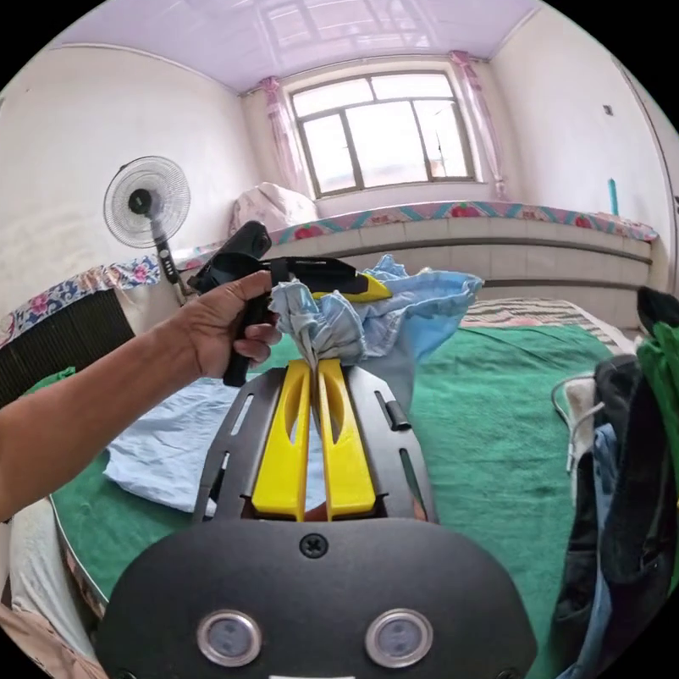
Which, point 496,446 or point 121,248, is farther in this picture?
point 121,248

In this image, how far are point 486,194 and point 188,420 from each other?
5265 millimetres

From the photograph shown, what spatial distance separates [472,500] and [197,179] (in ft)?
12.75

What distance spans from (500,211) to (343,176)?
3548 millimetres

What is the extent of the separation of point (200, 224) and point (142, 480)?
3127 mm

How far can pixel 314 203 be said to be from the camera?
4.15 meters

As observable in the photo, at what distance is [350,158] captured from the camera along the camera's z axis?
153.45 inches

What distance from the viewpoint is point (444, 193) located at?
146.94 inches

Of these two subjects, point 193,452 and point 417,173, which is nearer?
point 193,452

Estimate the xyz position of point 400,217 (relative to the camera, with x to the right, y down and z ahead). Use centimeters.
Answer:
(46.8, -92.7, 167.1)

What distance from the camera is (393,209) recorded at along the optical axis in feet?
5.29

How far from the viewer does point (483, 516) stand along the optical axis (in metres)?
0.30

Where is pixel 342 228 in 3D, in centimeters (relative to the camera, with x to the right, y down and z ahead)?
(3.1, -86.3, 176.2)

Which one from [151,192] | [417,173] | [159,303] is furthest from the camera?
[417,173]

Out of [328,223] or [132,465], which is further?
[328,223]

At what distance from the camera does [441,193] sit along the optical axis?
3.74 meters

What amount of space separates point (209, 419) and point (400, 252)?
1.73 metres

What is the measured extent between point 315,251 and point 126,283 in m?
1.69

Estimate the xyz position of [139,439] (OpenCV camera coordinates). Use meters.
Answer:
(-0.662, 0.314, 0.567)

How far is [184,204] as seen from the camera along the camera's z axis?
1.41 m

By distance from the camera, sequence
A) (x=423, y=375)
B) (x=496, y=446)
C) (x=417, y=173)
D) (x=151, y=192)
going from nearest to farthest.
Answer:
(x=496, y=446) → (x=423, y=375) → (x=151, y=192) → (x=417, y=173)

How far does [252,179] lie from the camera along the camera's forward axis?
361.6cm

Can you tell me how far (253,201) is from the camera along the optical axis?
10.268 ft
